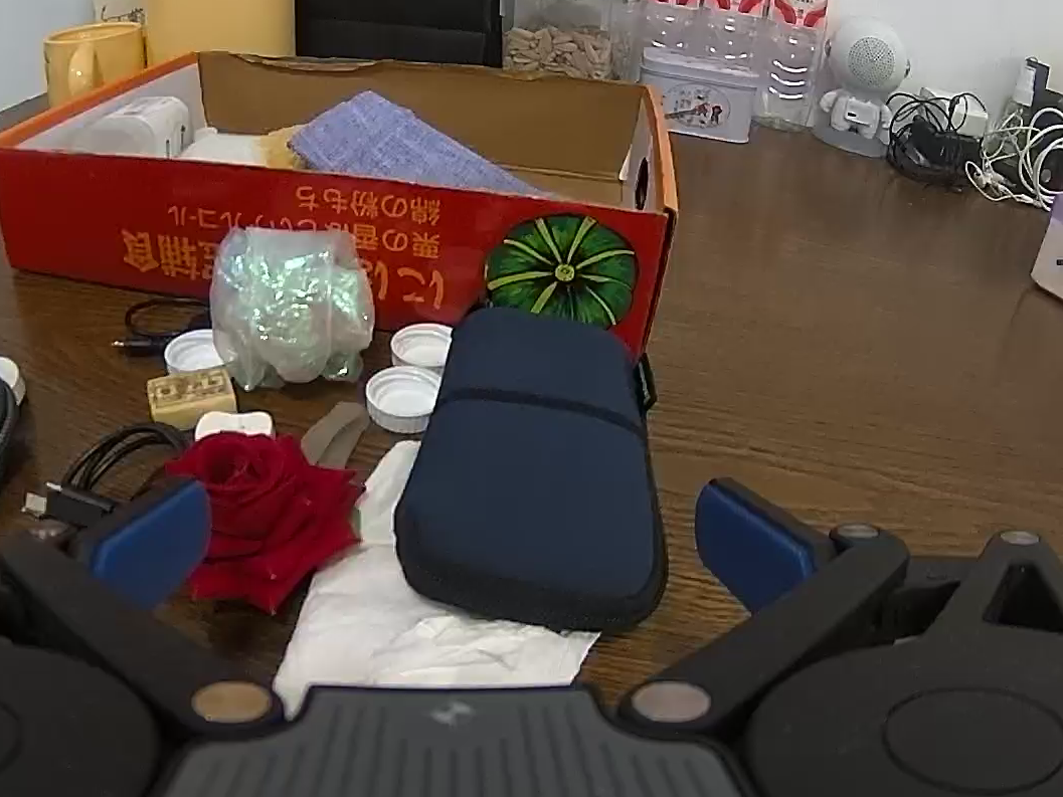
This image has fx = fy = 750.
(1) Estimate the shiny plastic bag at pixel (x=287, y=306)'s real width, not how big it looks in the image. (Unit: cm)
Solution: about 6 centimetres
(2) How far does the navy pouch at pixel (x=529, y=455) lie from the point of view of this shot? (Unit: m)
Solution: about 0.21 metres
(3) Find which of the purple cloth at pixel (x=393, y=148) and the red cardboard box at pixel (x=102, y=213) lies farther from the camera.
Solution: the purple cloth
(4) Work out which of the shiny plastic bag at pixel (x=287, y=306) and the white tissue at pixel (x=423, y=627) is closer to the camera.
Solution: the white tissue
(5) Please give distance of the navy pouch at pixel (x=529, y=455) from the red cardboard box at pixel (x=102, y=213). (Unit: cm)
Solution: about 23 centimetres
